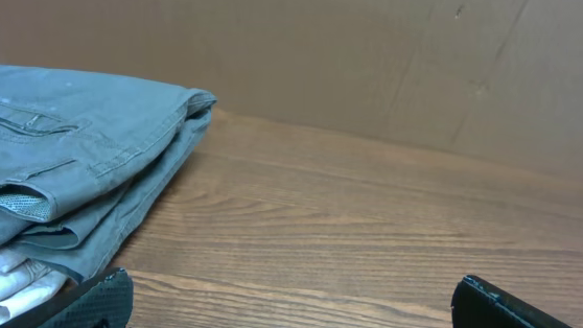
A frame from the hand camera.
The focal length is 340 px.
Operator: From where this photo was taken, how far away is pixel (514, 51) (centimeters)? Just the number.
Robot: 55.5
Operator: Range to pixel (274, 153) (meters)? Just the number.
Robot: 0.506
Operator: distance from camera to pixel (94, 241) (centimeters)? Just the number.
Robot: 24.4
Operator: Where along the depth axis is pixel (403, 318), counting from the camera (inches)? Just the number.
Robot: 11.7
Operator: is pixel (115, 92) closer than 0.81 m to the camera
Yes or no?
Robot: yes
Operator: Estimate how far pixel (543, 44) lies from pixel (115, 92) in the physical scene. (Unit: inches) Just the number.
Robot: 25.3
